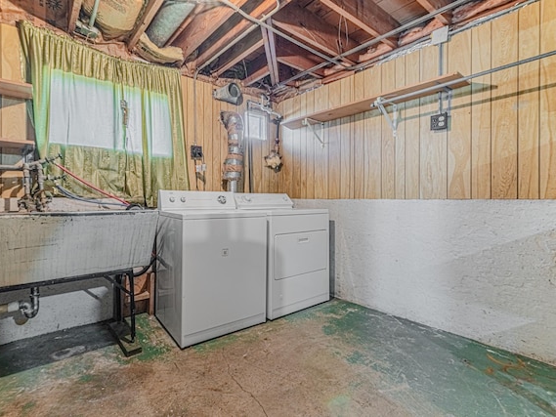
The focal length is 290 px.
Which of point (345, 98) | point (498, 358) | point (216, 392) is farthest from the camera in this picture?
point (345, 98)

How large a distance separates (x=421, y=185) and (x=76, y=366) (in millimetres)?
2749

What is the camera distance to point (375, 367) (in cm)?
176

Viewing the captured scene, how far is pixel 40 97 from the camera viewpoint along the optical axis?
6.78 feet

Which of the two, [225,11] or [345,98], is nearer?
[225,11]

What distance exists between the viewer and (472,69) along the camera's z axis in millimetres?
2105

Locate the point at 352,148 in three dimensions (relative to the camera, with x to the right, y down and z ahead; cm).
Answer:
(74, -60, 290)

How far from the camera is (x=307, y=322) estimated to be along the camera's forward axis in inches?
94.3

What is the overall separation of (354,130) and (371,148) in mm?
286

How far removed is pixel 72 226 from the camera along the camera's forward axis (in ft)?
5.18

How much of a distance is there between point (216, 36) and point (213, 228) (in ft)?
5.72

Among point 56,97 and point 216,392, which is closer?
point 216,392

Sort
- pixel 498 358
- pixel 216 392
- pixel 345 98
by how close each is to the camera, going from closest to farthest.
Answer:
pixel 216 392 < pixel 498 358 < pixel 345 98

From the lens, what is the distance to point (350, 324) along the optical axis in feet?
7.73

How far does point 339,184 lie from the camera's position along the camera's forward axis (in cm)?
303

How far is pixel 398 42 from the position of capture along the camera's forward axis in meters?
2.50

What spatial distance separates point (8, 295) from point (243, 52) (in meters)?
2.65

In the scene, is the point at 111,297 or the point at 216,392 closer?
the point at 216,392

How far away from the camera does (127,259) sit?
186cm

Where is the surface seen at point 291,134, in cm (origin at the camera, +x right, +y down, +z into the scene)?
(16, -90, 351)

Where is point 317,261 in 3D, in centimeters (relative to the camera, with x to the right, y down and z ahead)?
(37, 50, 275)

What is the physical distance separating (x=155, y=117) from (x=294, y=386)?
2.40m

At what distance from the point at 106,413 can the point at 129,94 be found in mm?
2308
